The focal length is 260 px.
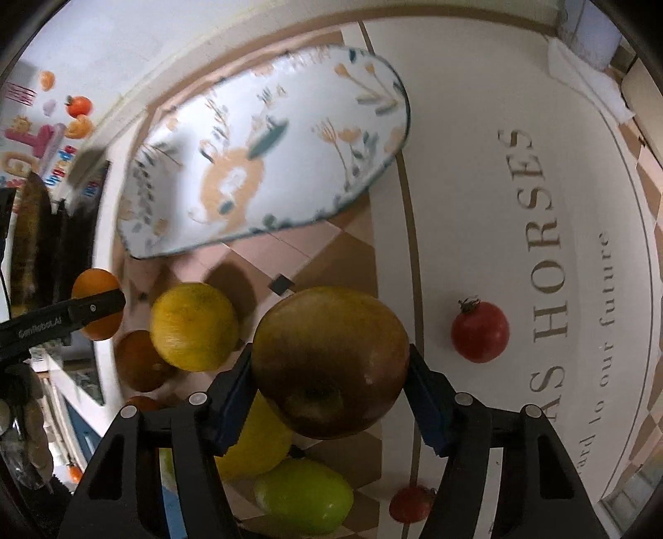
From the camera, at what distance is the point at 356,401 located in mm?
78

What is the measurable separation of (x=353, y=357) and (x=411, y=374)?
0.03 meters

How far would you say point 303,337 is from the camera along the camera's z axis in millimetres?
81

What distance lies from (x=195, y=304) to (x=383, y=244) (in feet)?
0.38

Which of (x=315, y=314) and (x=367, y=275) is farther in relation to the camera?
(x=367, y=275)

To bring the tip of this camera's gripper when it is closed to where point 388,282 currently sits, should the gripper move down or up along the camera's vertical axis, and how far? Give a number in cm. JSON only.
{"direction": "up", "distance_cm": 3.6}

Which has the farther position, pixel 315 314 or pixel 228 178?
pixel 228 178

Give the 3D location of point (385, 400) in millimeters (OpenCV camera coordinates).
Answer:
(19, 42, 82)

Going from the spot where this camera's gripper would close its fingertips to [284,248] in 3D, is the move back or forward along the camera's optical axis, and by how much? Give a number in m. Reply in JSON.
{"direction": "forward", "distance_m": 0.034}

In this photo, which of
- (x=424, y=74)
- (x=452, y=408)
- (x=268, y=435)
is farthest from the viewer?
(x=424, y=74)

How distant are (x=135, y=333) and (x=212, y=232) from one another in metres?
0.11

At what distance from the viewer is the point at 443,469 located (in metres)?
0.13

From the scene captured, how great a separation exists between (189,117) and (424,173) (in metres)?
0.22

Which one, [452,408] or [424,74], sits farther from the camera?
[424,74]

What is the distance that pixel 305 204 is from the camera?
14.9cm

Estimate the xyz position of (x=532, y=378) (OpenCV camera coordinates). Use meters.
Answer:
(0.126, 0.061, 0.114)

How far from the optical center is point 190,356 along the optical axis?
0.419ft

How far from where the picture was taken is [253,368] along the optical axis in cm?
9.0

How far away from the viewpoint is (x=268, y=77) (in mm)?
154

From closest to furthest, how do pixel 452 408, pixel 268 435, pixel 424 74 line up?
pixel 452 408 < pixel 268 435 < pixel 424 74

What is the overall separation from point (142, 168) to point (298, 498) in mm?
311

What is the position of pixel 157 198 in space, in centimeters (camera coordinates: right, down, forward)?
(-16.8, -8.0, 19.7)

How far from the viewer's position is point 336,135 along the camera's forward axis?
0.15m

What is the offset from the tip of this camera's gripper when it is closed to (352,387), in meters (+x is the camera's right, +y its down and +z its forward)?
(0.006, -0.003, -0.052)

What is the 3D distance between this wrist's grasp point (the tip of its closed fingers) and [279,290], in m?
0.06

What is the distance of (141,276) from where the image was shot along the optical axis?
0.21m

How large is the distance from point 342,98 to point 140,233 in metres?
0.21
